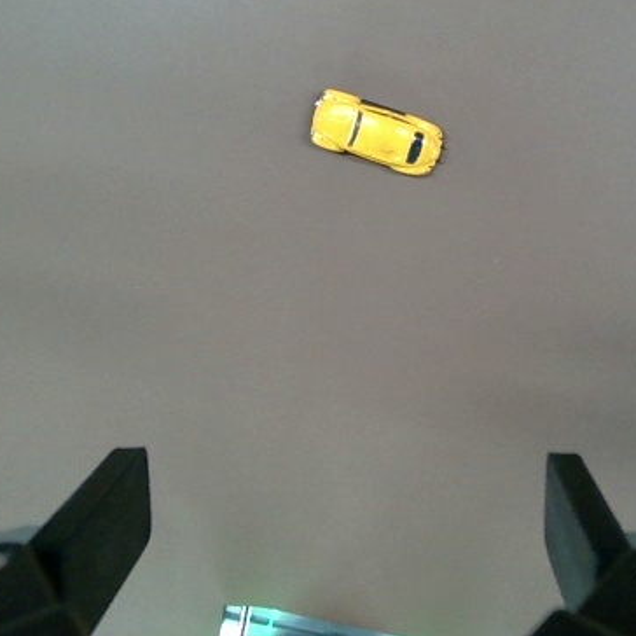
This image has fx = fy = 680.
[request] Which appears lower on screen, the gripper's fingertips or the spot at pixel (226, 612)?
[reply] The spot at pixel (226, 612)
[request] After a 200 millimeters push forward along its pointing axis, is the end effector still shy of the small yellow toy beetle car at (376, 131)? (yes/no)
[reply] Yes
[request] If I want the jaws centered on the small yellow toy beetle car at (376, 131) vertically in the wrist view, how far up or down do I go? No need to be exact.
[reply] 86 millimeters up
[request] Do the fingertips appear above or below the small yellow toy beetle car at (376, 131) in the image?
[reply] Below
